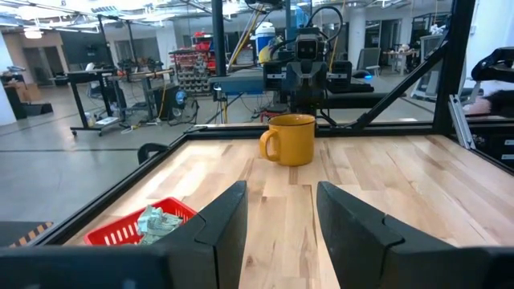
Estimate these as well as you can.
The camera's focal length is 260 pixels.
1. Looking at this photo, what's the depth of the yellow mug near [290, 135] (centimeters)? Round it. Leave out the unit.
55
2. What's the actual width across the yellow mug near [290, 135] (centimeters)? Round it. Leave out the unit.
12
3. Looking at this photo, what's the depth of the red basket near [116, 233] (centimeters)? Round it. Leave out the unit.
34
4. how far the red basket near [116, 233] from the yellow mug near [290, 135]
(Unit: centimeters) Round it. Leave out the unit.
36
